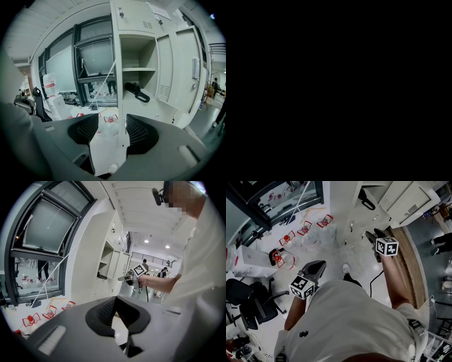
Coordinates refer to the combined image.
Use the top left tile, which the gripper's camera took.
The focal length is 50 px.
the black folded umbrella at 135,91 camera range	40.9 centimetres
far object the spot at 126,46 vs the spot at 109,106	The spot at 109,106
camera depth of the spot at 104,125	68.2 centimetres
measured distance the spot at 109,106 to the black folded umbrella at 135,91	92.6 centimetres
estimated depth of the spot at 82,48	97.1 centimetres
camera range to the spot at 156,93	31.1 centimetres
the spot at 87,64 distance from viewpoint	118.5 centimetres
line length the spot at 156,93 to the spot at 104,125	77.0 centimetres
